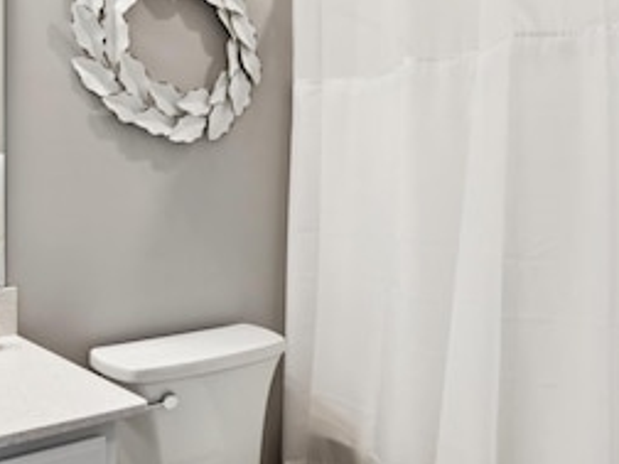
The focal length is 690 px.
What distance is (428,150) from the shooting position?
155cm

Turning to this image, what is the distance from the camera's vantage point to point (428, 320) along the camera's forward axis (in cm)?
157

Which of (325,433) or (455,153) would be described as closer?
(455,153)

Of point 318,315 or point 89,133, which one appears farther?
point 318,315

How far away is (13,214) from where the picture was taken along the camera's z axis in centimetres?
143

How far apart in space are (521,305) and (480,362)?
153mm

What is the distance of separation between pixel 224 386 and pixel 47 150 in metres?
0.66

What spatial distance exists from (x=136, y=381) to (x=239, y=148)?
0.70 meters

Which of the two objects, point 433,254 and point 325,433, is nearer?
point 433,254

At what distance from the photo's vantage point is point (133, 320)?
5.35 feet

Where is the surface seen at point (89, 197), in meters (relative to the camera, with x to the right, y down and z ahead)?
(-0.51, -0.08, 1.54)

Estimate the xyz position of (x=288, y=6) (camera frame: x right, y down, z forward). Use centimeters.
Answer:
(-6, -64, 190)

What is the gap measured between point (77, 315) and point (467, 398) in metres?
0.87

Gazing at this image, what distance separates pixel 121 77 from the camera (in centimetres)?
154

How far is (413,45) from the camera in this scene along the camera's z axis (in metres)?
1.56

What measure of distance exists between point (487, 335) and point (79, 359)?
0.90 metres

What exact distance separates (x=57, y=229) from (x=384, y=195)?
0.77m

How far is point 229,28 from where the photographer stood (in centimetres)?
175

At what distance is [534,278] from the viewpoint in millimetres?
1366

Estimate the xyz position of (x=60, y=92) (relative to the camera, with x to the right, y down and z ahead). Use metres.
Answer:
(-0.56, -0.31, 1.48)

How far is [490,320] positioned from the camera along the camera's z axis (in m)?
1.41
